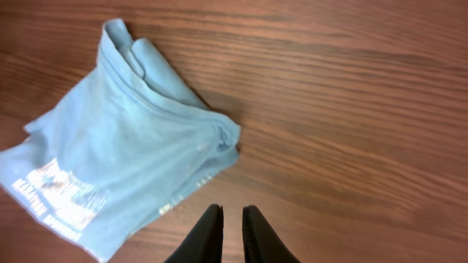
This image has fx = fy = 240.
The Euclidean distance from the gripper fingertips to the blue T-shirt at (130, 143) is eight inches.
